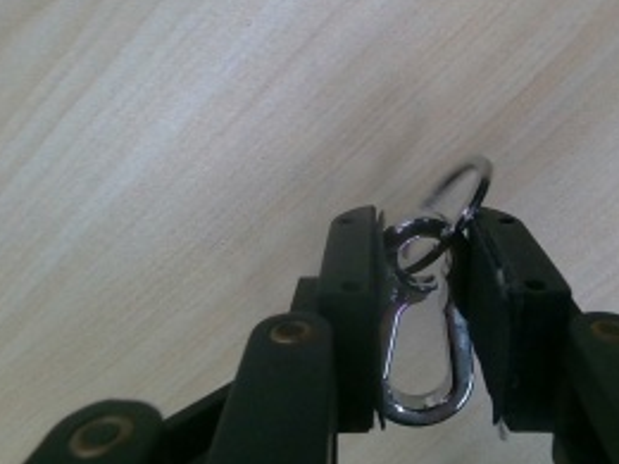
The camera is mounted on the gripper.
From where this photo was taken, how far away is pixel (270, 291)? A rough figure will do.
15 cm

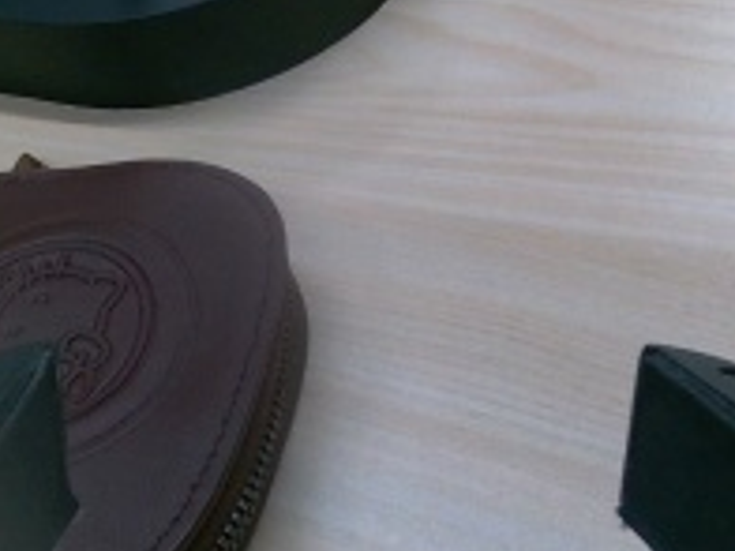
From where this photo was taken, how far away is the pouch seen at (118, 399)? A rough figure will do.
14 cm

